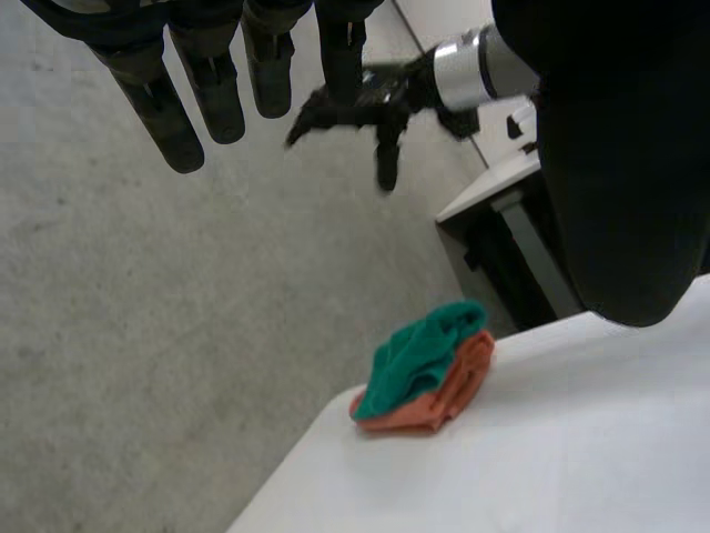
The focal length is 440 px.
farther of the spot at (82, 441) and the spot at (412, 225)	The spot at (412, 225)
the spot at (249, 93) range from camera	118.6 cm
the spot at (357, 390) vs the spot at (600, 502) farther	The spot at (357, 390)
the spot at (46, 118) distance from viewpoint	74.4 cm
